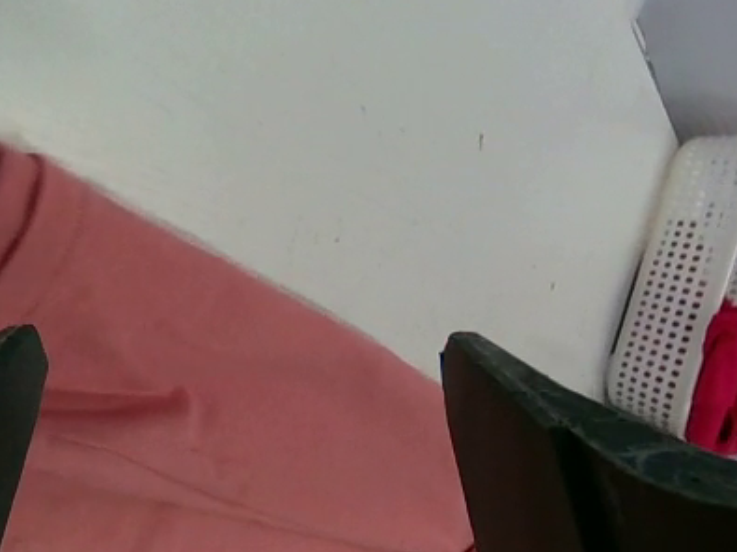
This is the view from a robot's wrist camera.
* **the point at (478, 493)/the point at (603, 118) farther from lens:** The point at (603, 118)
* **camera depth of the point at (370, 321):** 39 centimetres
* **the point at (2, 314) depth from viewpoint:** 20 centimetres
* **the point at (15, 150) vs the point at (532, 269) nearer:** The point at (15, 150)
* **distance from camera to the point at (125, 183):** 23 centimetres
